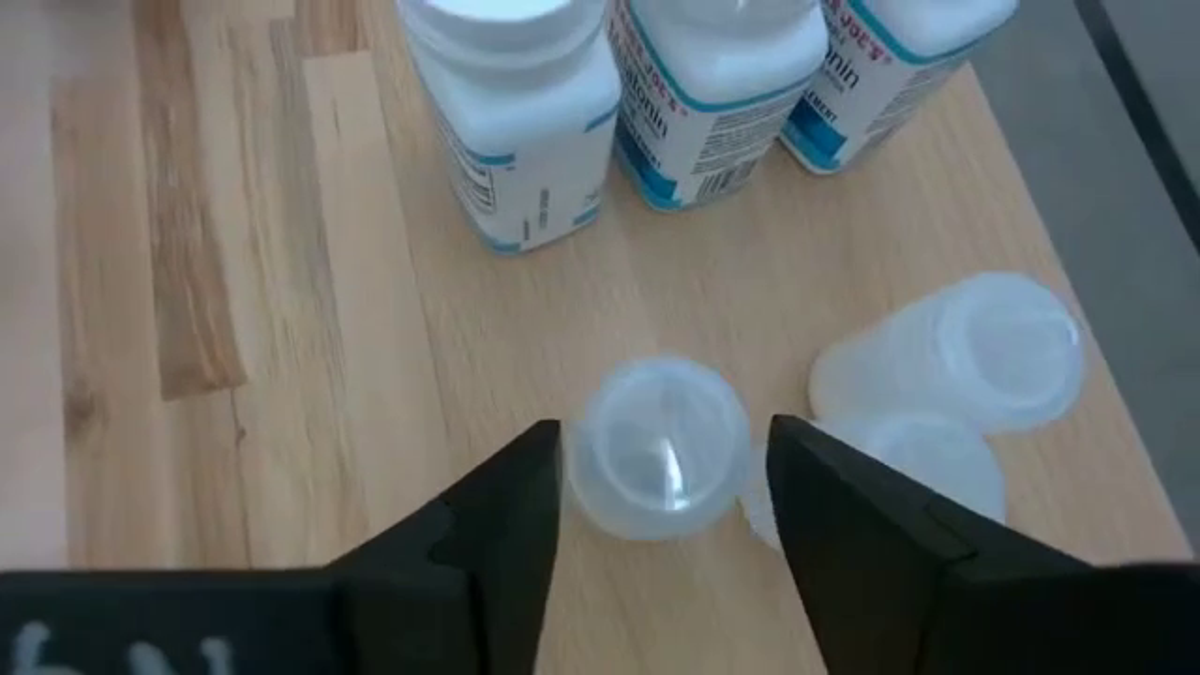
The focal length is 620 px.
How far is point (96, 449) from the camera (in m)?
0.287
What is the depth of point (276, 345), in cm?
30.7
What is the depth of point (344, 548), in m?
0.287
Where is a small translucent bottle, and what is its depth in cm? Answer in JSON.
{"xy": [972, 357], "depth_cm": 11.9}
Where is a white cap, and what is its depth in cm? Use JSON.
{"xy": [497, 34], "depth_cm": 10.3}
